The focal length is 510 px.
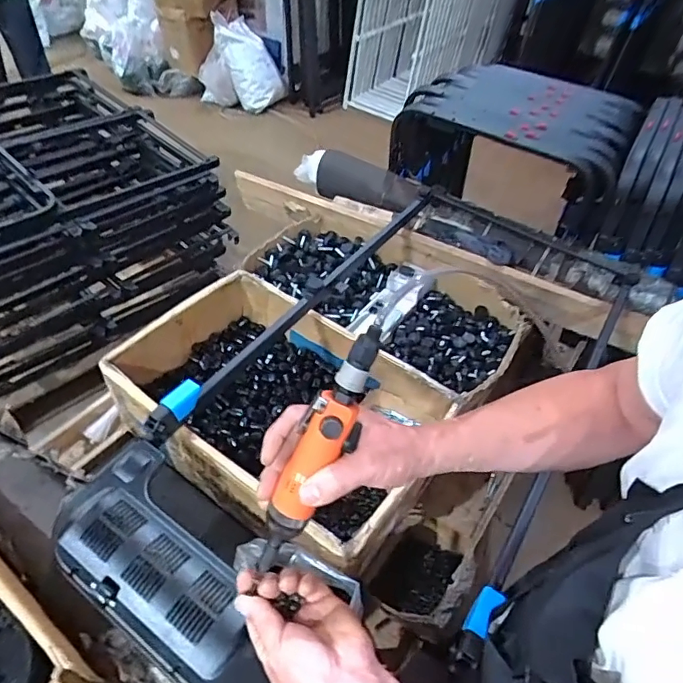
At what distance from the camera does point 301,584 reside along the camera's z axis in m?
0.473

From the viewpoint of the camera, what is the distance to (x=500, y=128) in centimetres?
109.4

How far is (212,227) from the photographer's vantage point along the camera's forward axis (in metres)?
2.056

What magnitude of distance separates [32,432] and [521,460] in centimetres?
176.0

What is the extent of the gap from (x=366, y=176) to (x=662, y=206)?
666mm

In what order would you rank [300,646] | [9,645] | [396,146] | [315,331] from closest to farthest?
[300,646] < [9,645] < [315,331] < [396,146]

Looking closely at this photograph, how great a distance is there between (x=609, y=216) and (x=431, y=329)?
1.477ft

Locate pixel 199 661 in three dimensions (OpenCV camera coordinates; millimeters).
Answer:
(-144, 324, 512)

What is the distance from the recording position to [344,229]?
124.2cm

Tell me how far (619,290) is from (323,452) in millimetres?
869

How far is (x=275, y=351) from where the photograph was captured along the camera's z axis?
40.81 inches

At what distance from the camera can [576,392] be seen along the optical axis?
1.666 ft

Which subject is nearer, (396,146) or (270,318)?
(270,318)

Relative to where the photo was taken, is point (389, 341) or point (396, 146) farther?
point (396, 146)

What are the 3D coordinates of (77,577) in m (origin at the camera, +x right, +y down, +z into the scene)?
(-0.292, 0.261, 0.560)

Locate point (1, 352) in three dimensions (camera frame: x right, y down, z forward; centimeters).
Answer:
(-109.7, 3.5, 163.2)

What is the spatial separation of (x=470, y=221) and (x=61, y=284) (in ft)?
4.356

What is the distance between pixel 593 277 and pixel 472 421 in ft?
2.471

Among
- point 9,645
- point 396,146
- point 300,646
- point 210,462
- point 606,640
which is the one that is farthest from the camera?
point 396,146

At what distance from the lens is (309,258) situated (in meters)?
1.215

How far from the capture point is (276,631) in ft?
1.471

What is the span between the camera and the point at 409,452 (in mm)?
456
